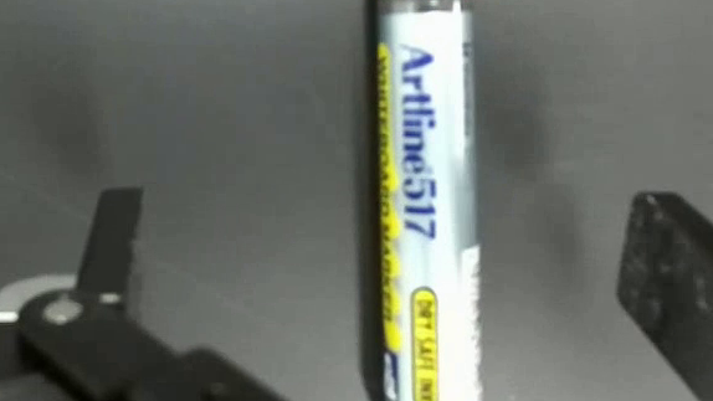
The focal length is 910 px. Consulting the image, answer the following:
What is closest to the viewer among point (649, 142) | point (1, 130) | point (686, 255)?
point (686, 255)

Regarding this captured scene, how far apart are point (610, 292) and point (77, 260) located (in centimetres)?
11.4

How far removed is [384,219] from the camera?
0.186m

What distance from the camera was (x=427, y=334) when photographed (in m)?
0.186

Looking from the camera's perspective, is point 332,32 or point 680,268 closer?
point 680,268

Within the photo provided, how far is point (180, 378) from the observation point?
0.095 metres

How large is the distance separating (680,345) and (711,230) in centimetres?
1.9

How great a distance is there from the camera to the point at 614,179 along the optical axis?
0.202 m

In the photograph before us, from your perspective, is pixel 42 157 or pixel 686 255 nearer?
pixel 686 255

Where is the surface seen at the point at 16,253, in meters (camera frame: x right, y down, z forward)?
(-0.071, 0.011, 0.184)

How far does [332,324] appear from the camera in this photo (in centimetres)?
19.9

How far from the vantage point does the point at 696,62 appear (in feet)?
0.652

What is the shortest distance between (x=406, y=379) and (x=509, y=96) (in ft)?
0.202

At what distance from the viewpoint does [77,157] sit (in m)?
0.182

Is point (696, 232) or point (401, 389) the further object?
point (401, 389)

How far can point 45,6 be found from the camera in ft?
0.571

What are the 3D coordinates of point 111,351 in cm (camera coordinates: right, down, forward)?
(-2.9, 1.8, 10.5)

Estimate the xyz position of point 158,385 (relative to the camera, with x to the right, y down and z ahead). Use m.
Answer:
(-0.020, 0.019, 0.094)

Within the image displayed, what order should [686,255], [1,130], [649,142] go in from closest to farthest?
1. [686,255]
2. [1,130]
3. [649,142]

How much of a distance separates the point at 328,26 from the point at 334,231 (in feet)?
0.141

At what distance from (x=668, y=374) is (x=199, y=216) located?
0.353 feet

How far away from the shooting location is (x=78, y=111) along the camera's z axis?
180 millimetres

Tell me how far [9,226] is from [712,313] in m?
0.129
